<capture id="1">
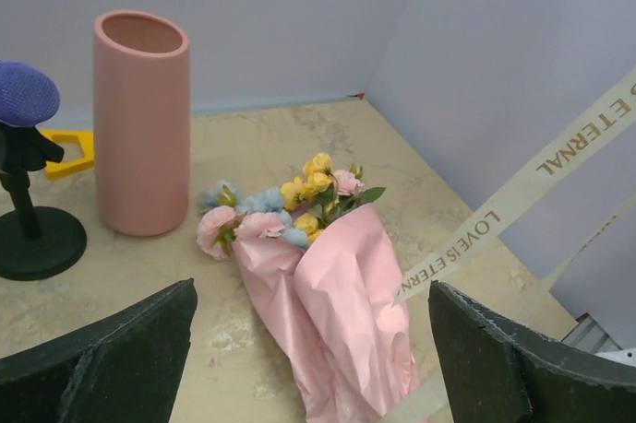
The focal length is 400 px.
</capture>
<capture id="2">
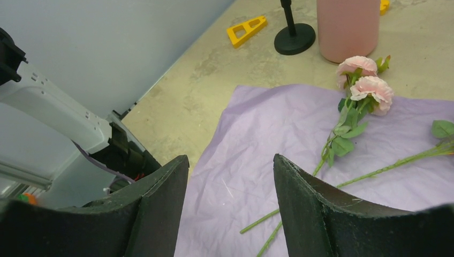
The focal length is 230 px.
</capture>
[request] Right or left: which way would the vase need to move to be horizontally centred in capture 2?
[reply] left
